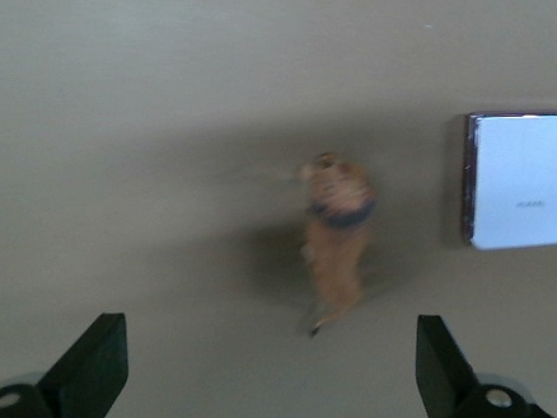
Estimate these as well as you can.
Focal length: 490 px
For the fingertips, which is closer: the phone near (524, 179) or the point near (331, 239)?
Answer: point near (331, 239)
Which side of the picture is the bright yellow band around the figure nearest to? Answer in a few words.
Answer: The band is dark blue, not yellow; it's near the middle.
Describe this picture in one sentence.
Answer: A blurry orange-brown figure with a dark band around it is on a plain grey surface, with part of a pale blue phone at the right and two dark gripper fingers at the bottom corners.
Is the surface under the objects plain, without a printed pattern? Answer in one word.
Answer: Yes
